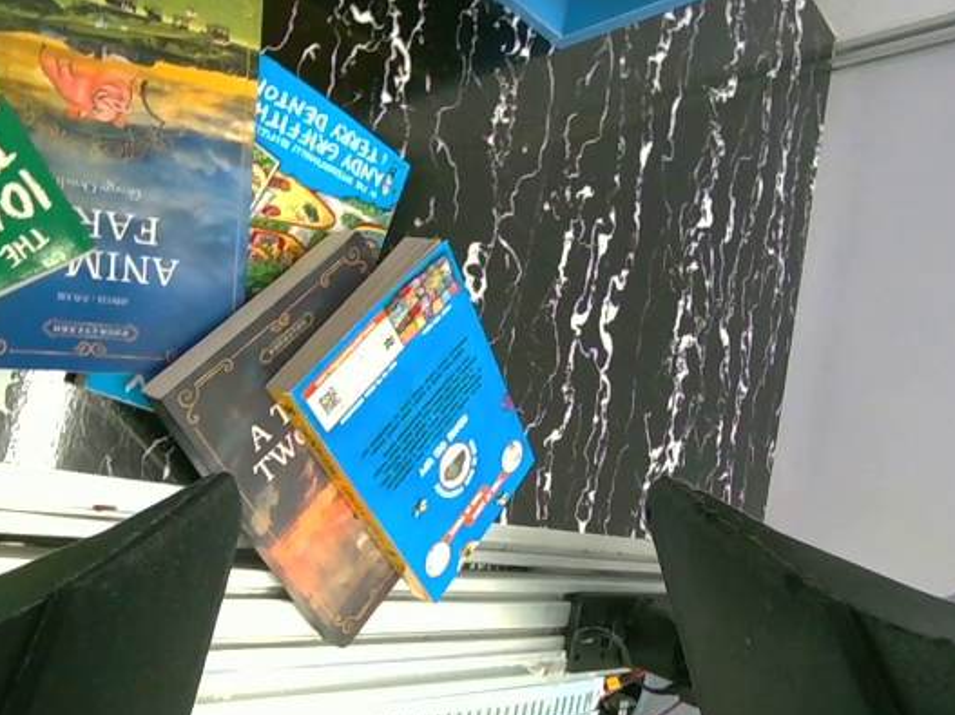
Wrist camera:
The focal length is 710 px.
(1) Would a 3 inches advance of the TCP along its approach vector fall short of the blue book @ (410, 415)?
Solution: Yes
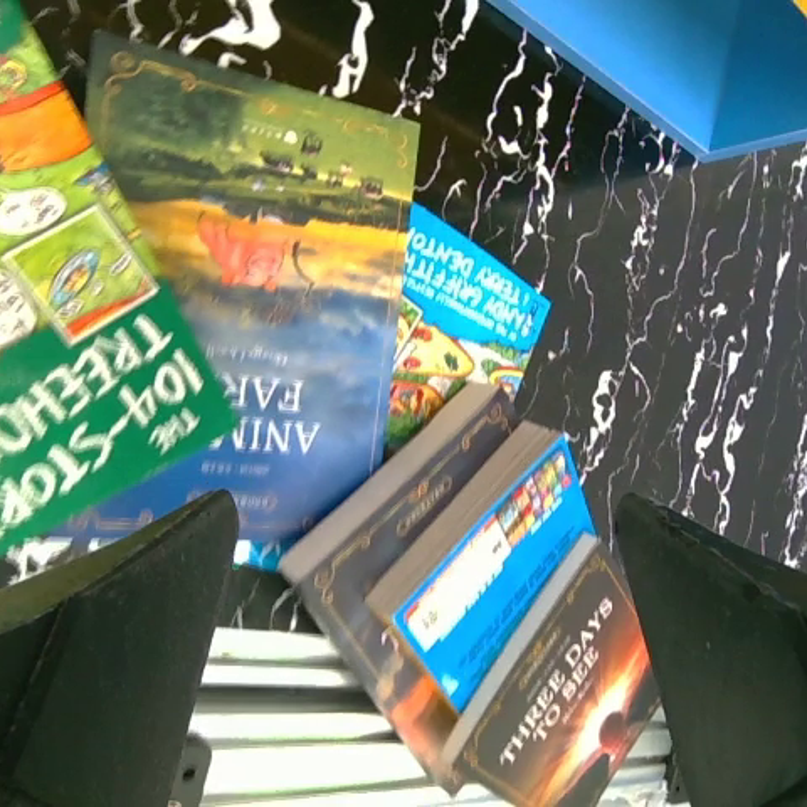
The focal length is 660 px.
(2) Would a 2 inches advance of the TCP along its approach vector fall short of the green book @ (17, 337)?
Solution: Yes
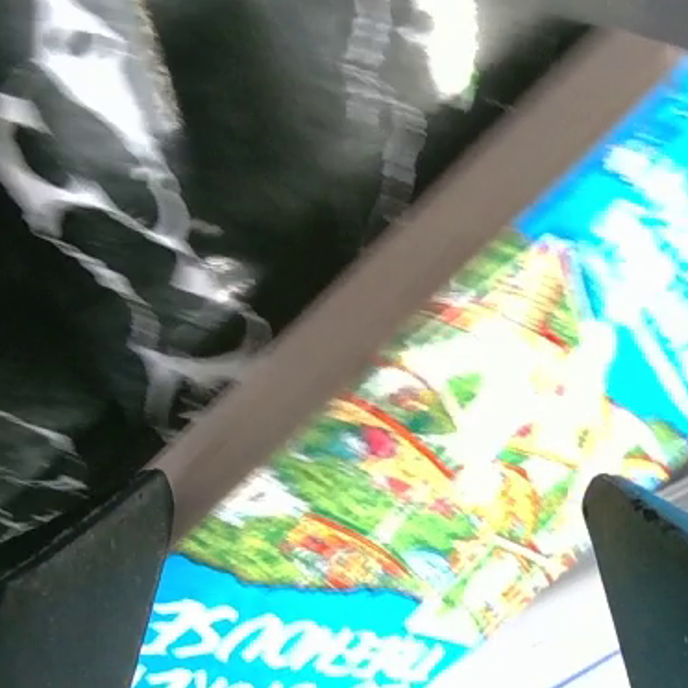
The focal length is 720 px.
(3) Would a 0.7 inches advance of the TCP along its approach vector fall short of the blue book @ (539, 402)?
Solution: Yes
